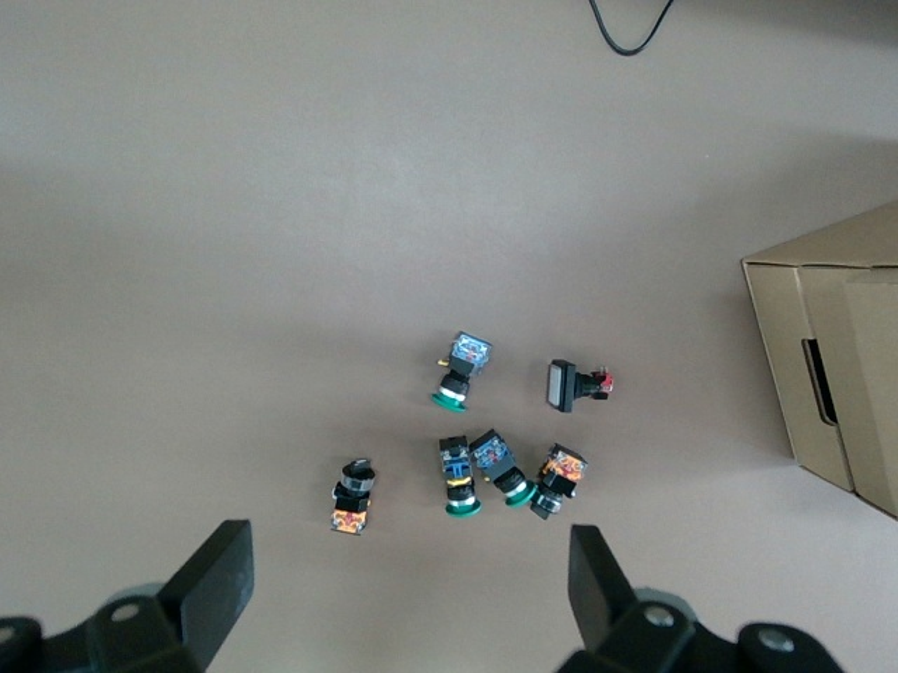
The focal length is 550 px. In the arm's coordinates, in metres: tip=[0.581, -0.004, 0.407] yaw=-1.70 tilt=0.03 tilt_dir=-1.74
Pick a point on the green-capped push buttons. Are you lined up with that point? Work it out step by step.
Green-capped push buttons: pixel (477, 449)
Spot straight below the gripper: (425, 350)
Gap right in the picture ≈ 0.053 m
Gap up in the picture ≈ -0.102 m
Picture right, in the arm's axes = (cos(yaw), sin(yaw)) = (cos(-1.70), sin(-1.70)) = (-0.129, -0.992)
Picture up, in the arm's axes = (-sin(yaw), cos(yaw)) = (0.992, -0.129)
Move = gap right × picture right + gap up × picture up = 0.053 × (-0.129, -0.992) + (-0.102) × (0.992, -0.129) = (-0.108, -0.039) m
Target = tip + move = (0.581, -0.004) + (-0.108, -0.039) = (0.473, -0.043) m
Length of the move = √((-0.108)² + (-0.039)²) = 0.115 m
Lined up (within 0.02 m)? 0.115 ≥ 0.02, so no
